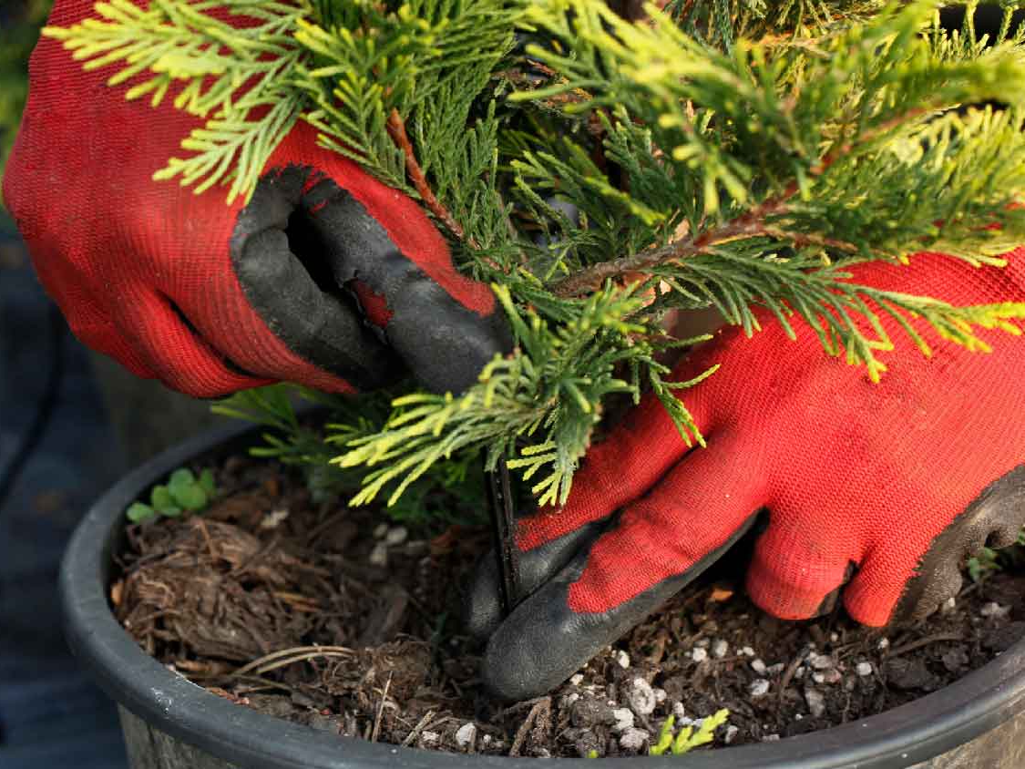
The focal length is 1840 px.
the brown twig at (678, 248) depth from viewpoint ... 50.9 centimetres
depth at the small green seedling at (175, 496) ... 65.7 centimetres
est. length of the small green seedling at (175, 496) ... 3.3 centimetres
